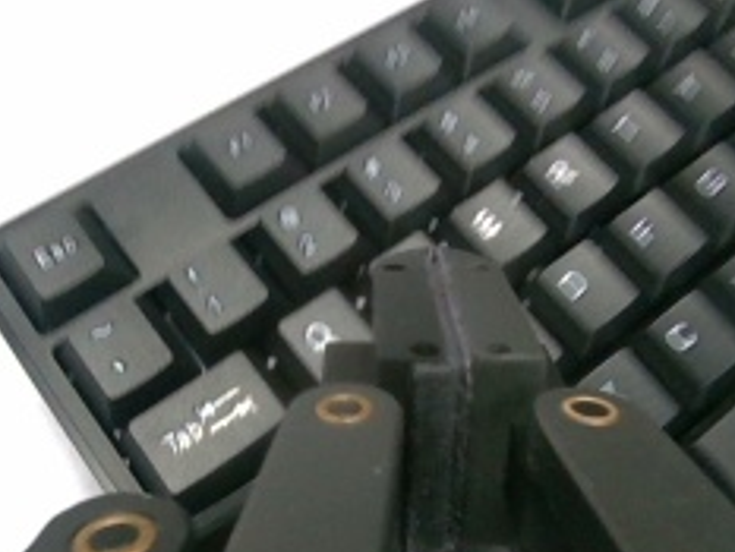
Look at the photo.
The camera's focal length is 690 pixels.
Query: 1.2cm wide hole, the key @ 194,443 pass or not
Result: No
